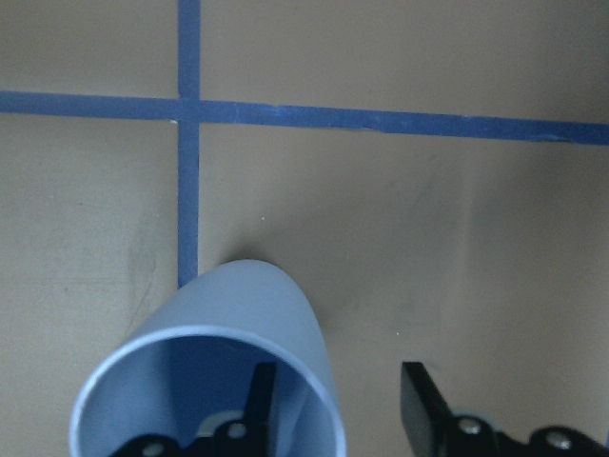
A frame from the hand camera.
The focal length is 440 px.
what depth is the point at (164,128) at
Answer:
About 0.207m.
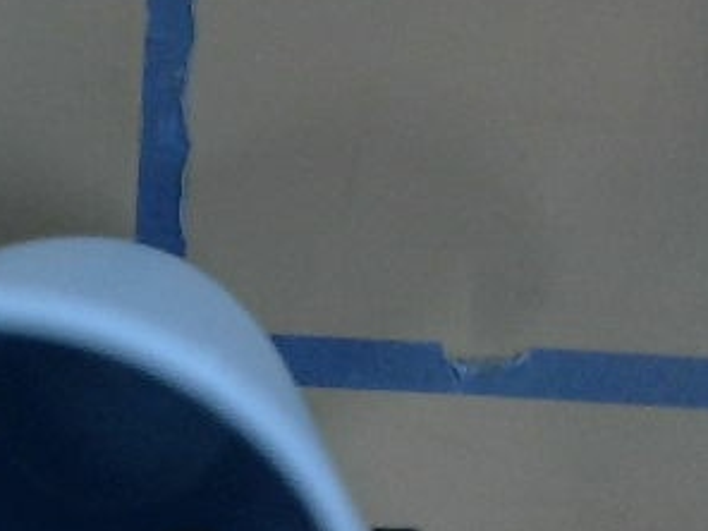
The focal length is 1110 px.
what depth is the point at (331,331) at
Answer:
About 0.209m.
